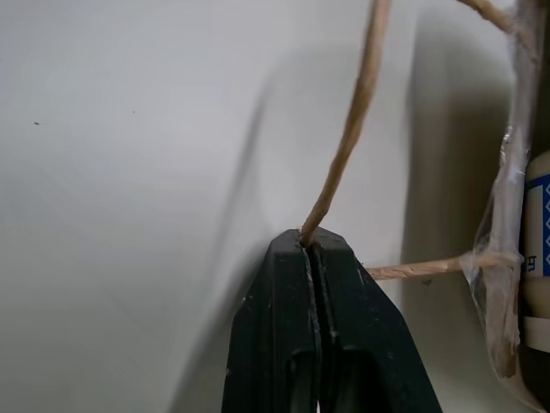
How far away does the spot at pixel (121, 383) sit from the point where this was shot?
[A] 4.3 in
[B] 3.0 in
B
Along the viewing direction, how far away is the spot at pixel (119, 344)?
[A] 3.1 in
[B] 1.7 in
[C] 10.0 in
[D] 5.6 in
A
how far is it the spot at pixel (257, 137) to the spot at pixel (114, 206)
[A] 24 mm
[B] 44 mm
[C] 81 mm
B
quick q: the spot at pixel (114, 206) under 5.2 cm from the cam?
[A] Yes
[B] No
B
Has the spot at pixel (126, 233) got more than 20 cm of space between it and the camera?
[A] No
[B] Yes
A
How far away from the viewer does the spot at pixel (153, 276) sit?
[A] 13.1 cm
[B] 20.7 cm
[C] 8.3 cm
C
